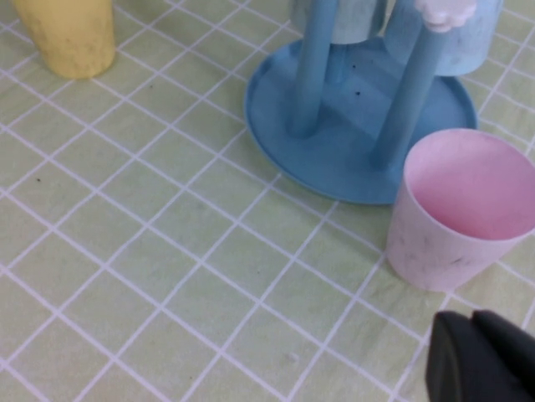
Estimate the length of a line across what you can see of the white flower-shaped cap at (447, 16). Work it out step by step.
Physical size: about 2.7 cm
Edges: (422, 16), (471, 16)
Size in pixels = 471 - 422 = 49 px
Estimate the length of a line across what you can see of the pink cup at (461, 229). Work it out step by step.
Physical size: about 10.1 cm
Edges: (448, 290), (482, 132)
Size in pixels = sqrt((482 - 448)^2 + (290 - 132)^2) = 162 px
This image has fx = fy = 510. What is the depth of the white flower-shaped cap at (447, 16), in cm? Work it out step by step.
Depth = focal length * physical size / size in pixels = 510 * 2.7 / 49 = 28.1 cm
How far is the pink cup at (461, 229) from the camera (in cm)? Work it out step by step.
Depth = focal length * physical size / size in pixels = 510 * 10.1 / 162 = 31.8 cm
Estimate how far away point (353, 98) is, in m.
0.430
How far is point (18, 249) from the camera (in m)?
0.337
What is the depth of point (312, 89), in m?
0.366
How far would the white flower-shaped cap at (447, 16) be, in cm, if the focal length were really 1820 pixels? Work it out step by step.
Depth = focal length * physical size / size in pixels = 1820 * 2.7 / 49 = 100.3 cm
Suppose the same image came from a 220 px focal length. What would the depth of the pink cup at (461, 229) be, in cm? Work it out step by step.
Depth = focal length * physical size / size in pixels = 220 * 10.1 / 162 = 13.7 cm
